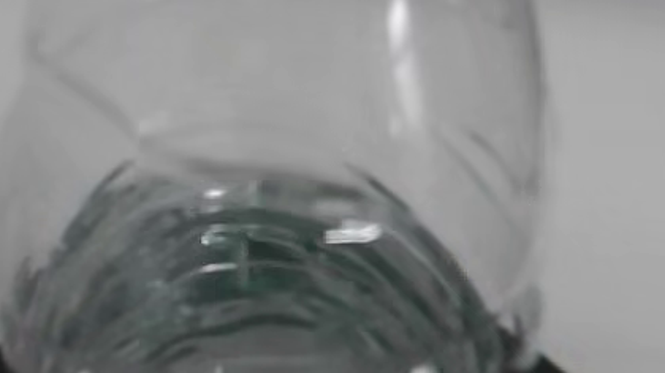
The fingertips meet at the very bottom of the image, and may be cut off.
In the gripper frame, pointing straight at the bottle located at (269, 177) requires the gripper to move down.
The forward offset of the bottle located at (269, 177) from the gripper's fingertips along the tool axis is 0.15 m.
